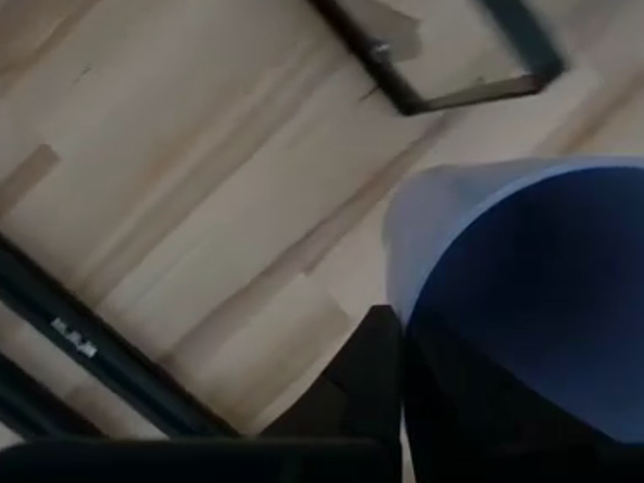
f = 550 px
distance from camera to the point at column 160, row 253: 323 millimeters
lens-to-point at column 343, row 210 distance: 323 millimeters
viewer distance to the point at column 214, row 161: 314 millimeters
